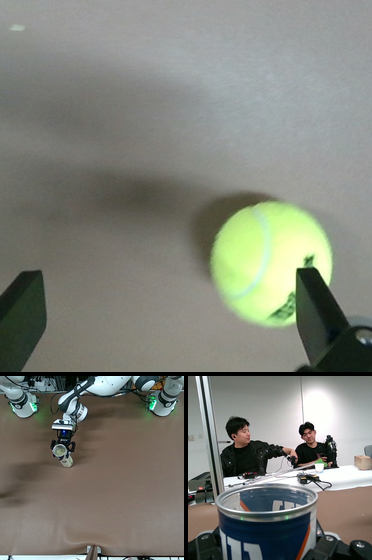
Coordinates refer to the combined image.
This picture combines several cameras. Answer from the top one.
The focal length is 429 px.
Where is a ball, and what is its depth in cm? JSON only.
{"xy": [268, 260], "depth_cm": 21.9}
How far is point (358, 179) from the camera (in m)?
0.281
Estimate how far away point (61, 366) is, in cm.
27.3
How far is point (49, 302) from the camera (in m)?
0.270
